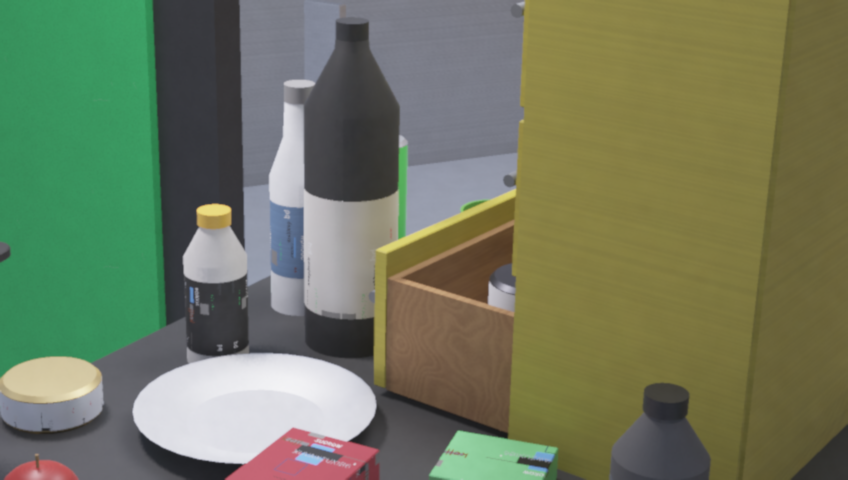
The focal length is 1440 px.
Who is nearer to the camera, the can at [51, 395] or the point at [221, 73]? the can at [51, 395]
Range to the bottle at [215, 288] (centimeters)? Roughly is fine. 129 centimetres
What's the depth of the point at [436, 453] in this frame (centimeters)? Roughly is fine. 119 centimetres
How far off is the plate at [250, 404] from whoever took this picture (centimeters)? Roughly is fine. 125 centimetres
